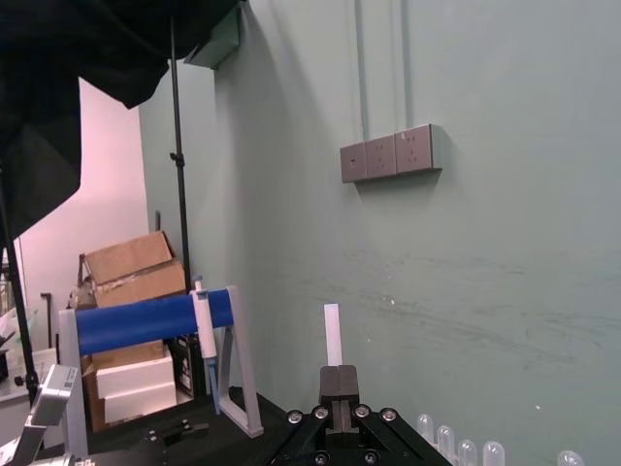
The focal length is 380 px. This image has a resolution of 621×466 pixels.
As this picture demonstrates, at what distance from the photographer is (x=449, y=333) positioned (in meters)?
0.774

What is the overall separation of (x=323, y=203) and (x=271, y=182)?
0.911 ft

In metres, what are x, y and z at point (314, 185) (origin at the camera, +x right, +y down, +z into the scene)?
(0.002, -0.150, 1.080)

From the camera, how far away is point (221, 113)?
1.502 meters

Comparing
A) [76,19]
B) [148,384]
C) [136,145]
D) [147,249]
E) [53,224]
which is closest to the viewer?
[76,19]

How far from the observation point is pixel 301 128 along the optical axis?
1.106 meters

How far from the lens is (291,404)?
1291 mm

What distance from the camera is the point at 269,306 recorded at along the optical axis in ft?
4.414

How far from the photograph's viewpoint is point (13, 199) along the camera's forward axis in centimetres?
107.5

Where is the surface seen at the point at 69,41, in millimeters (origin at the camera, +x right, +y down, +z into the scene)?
(-654, -529, 1011)

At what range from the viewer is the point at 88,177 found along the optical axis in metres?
2.315

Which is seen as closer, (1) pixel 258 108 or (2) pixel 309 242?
(2) pixel 309 242

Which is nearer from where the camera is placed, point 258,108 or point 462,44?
point 462,44

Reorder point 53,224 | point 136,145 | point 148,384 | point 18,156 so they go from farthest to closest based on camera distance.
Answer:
point 136,145, point 53,224, point 148,384, point 18,156

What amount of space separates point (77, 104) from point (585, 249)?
1.378m

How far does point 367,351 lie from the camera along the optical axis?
0.973 metres

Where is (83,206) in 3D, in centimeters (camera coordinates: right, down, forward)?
(-140.1, -20.0, 230.8)

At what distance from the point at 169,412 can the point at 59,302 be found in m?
1.904

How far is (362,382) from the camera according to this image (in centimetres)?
99.7

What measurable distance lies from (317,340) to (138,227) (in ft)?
5.940

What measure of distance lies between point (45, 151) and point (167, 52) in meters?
0.476

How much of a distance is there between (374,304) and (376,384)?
20.6 centimetres

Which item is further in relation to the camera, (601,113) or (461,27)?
(461,27)
